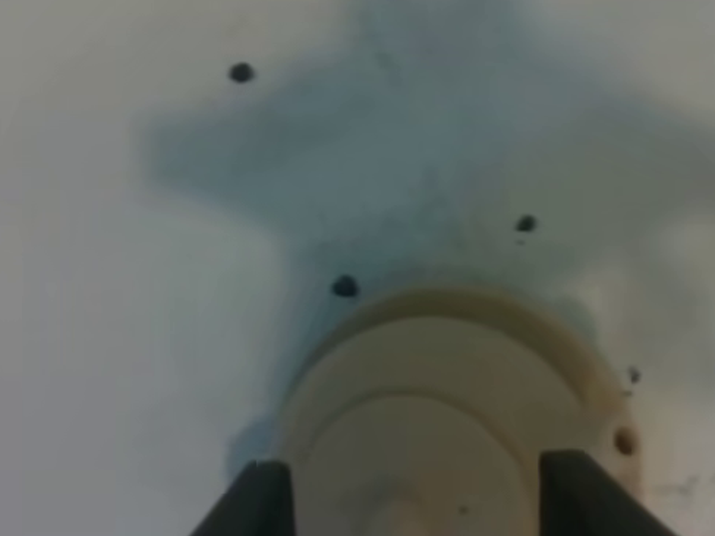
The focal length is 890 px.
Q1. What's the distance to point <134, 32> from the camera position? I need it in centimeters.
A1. About 24.4 centimeters from the camera.

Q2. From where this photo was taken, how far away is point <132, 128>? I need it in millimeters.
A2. Point <132, 128> sits about 243 millimeters away.

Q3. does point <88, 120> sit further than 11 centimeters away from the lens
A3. yes

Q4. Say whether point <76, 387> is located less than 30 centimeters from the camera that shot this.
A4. yes

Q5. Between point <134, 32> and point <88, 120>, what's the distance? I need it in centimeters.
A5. roughly 2.7 centimeters

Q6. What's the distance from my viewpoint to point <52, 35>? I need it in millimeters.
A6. Roughly 251 millimeters from the viewpoint.

